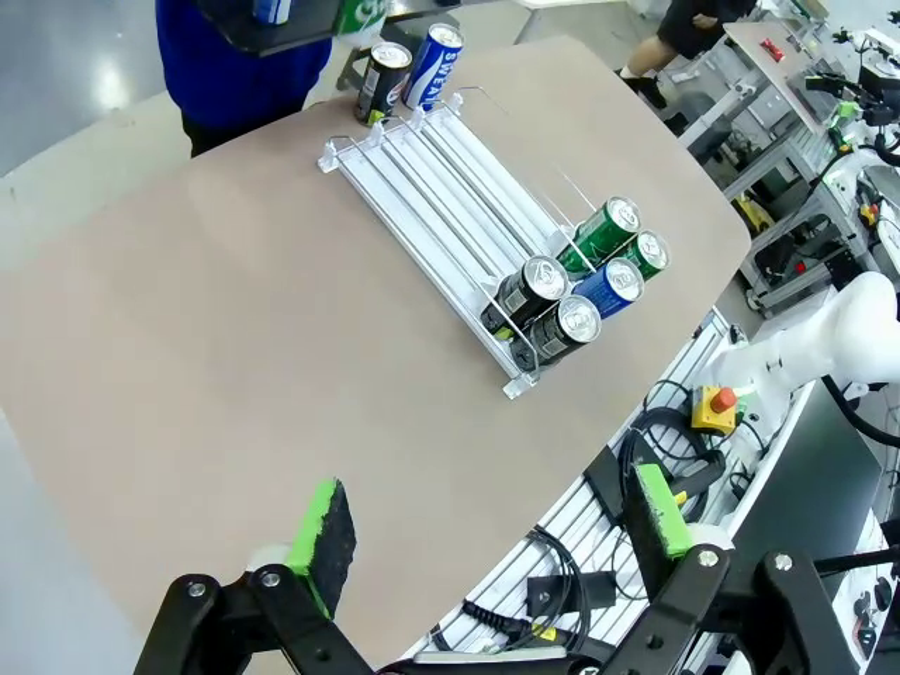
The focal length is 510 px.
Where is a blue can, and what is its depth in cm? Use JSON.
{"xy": [613, 287], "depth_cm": 51.8}
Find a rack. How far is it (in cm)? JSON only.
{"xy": [467, 221], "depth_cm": 64.6}
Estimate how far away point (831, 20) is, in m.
2.139
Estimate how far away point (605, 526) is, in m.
0.743
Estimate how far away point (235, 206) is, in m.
0.547
